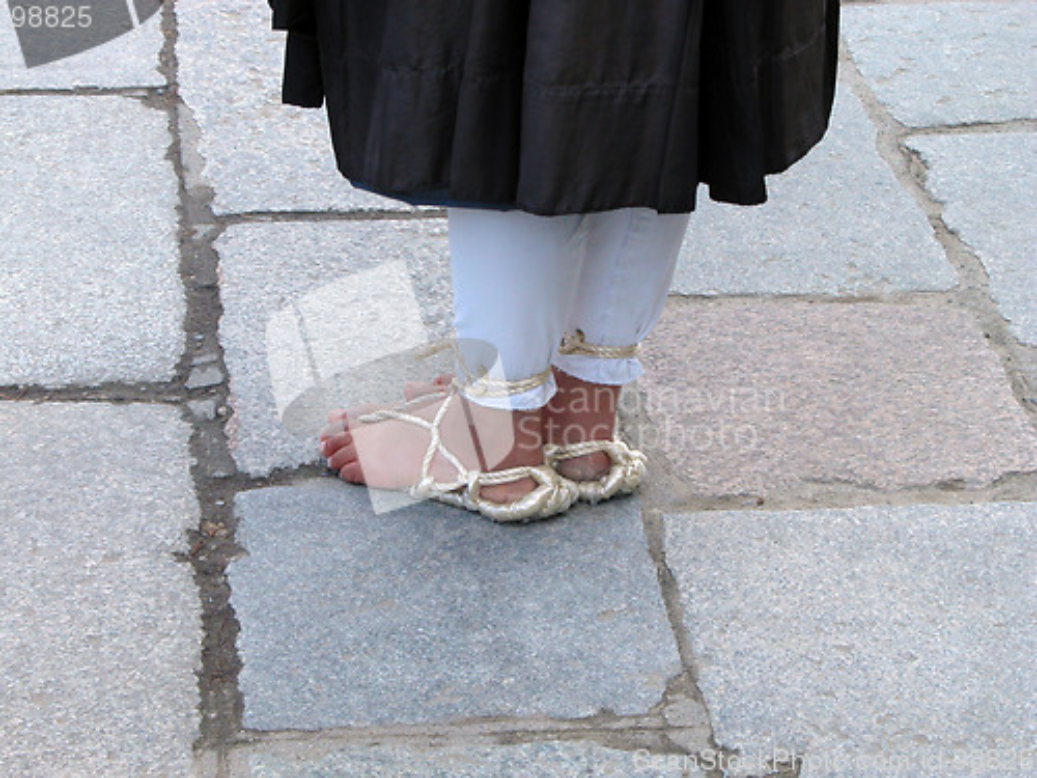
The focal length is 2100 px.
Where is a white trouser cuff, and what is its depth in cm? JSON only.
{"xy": [517, 399], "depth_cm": 198.4}
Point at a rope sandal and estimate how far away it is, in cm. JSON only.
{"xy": [473, 482], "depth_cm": 204.4}
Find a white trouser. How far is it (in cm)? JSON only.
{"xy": [556, 291], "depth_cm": 191.3}
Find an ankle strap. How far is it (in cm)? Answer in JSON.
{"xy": [594, 351], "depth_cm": 201.4}
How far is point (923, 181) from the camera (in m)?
2.722
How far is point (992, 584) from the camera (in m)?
2.005
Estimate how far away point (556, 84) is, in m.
1.711
